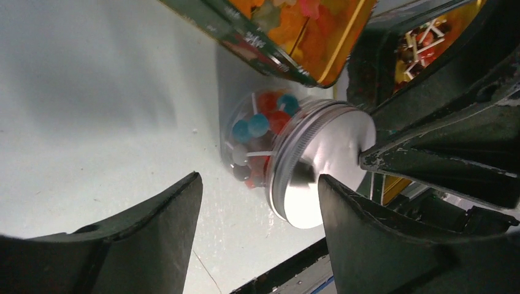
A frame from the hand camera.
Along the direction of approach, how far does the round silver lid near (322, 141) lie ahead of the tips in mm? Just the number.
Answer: 11
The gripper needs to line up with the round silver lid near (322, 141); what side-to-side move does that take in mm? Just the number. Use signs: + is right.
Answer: +35
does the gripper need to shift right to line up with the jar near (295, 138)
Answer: Yes.
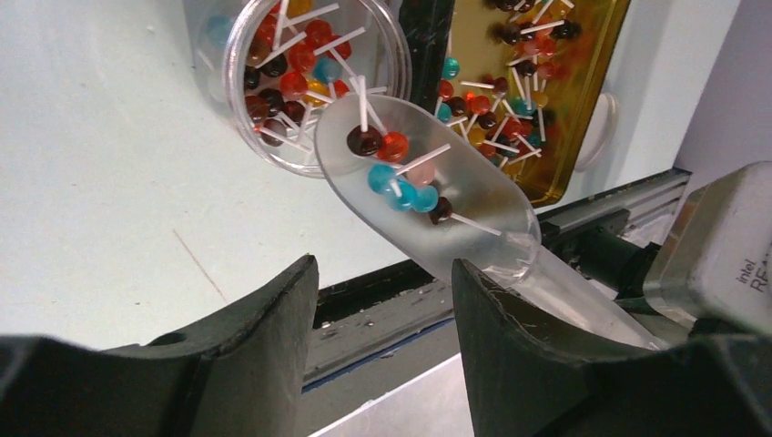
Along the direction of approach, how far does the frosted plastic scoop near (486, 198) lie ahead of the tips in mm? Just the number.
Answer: 48
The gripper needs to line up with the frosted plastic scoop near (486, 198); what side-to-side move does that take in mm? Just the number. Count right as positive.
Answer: +50
